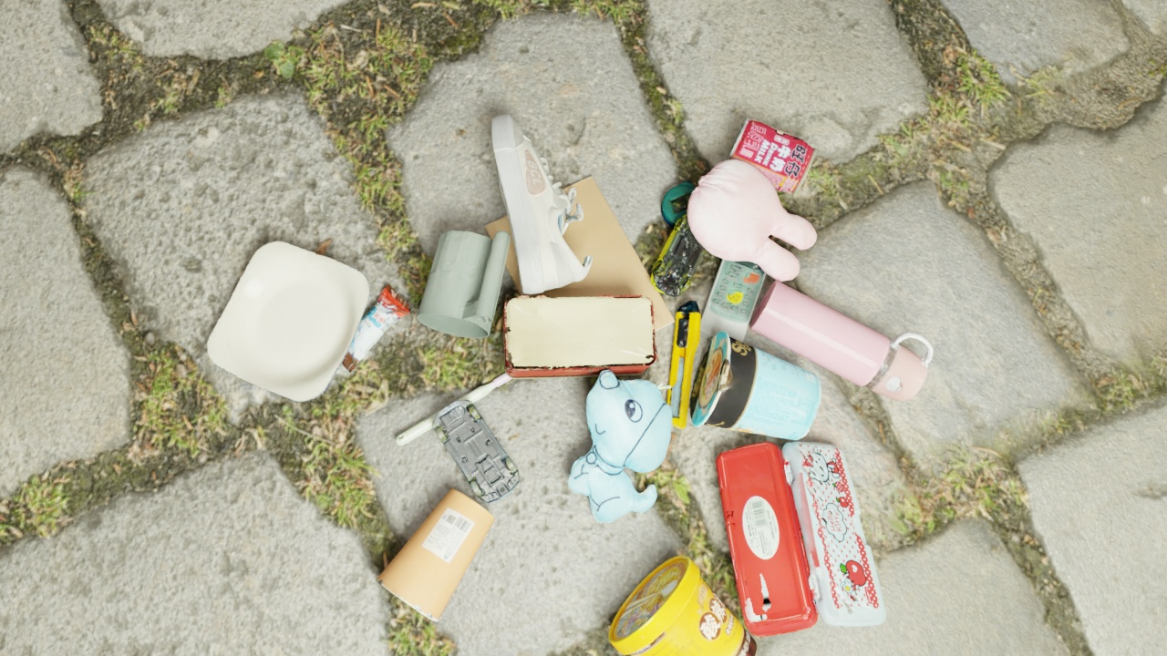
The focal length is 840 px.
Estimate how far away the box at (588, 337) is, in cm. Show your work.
Edges: (504, 337), (655, 337)
True size ≈ 16.9 cm
Size in the image = 655 - 504 = 151 px
Depth = focal length · true size / size in the image = 840 · 16.9 / 151 = 94.0 cm
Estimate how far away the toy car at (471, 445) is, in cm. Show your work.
Edges: (448, 405), (503, 495)
True size ≈ 11.8 cm
Size in the image = √((503 - 448)² + (495 - 405)²) = 105 px
Depth = focal length · true size / size in the image = 840 · 11.8 / 105 = 94.4 cm
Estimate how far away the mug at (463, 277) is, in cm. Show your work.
Edges: (475, 233), (451, 335)
True size ≈ 11.8 cm
Size in the image = √((475 - 451)² + (335 - 233)²) = 105 px
Depth = focal length · true size / size in the image = 840 · 11.8 / 105 = 94.4 cm
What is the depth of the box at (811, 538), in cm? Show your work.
Edges: (769, 443), (805, 629)
True size ≈ 20.2 cm
Size in the image = √((805 - 769)² + (629 - 443)²) = 189 px
Depth = focal length · true size / size in the image = 840 · 20.2 / 189 = 89.8 cm
